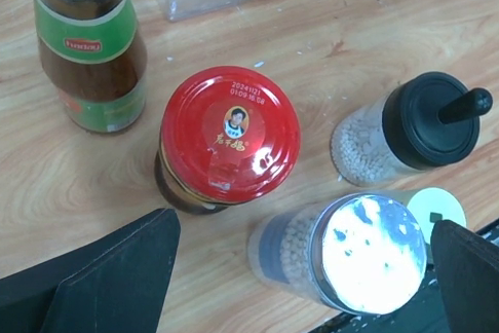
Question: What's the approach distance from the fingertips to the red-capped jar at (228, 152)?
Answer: roughly 5.5 cm

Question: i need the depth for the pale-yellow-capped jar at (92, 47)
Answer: roughly 18.8 cm

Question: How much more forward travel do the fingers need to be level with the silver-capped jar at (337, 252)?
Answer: roughly 2.0 cm

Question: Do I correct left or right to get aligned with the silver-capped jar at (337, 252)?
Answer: right

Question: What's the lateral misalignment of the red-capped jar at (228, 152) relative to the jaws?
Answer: 3.5 cm to the left

